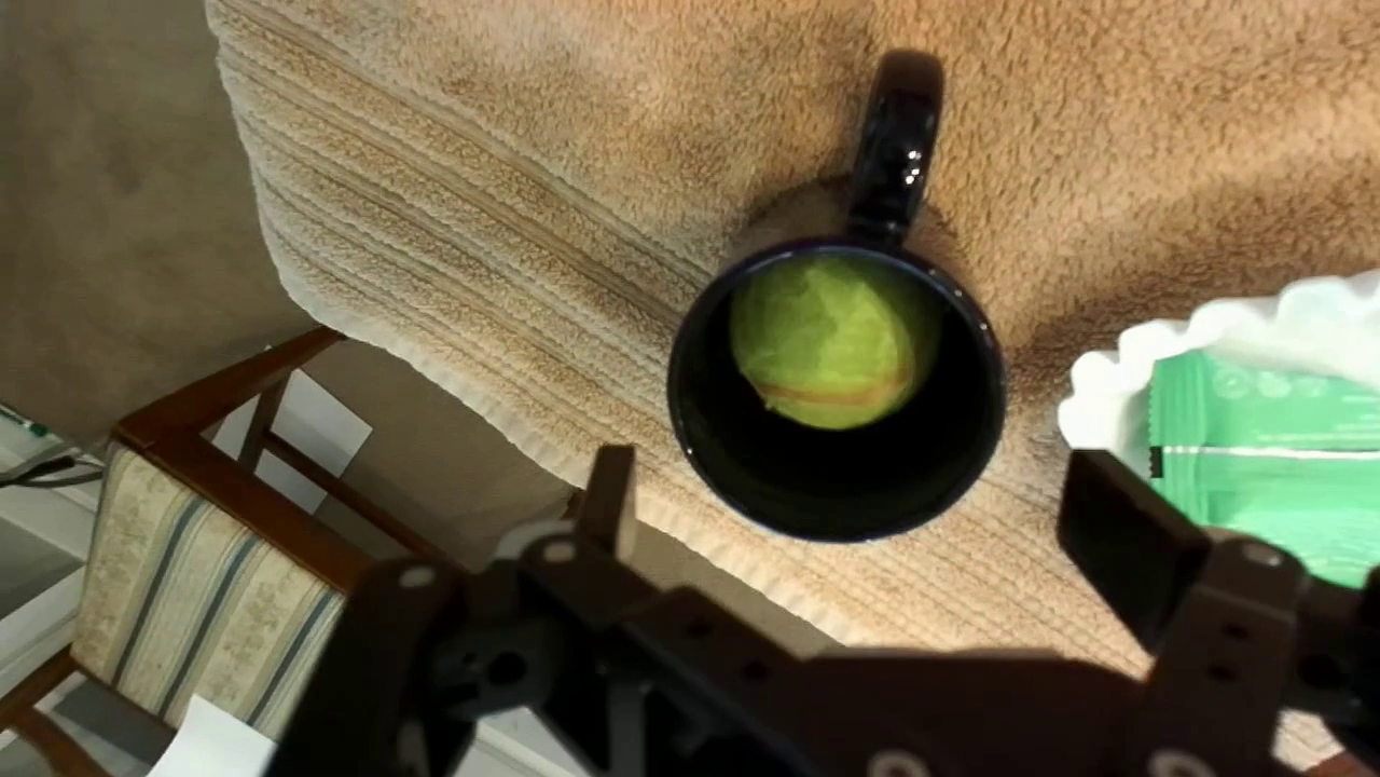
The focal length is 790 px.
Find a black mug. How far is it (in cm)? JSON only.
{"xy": [851, 492], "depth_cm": 21.6}
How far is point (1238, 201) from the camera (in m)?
0.244
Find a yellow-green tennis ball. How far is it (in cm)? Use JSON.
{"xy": [825, 345], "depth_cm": 20.7}
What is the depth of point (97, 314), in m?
1.384
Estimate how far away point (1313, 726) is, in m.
0.313
